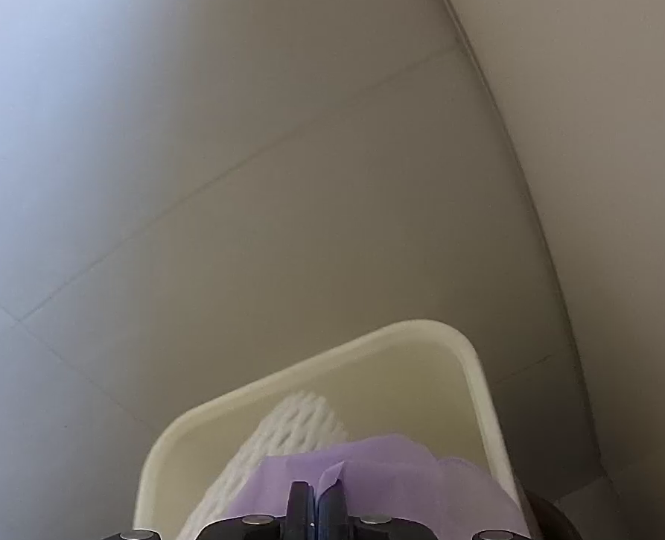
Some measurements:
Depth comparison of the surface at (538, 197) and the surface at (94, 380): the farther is the surface at (94, 380).
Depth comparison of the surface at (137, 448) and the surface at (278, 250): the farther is the surface at (137, 448).
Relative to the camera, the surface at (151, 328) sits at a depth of 0.34 m.
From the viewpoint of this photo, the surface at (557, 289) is 0.37 m away.
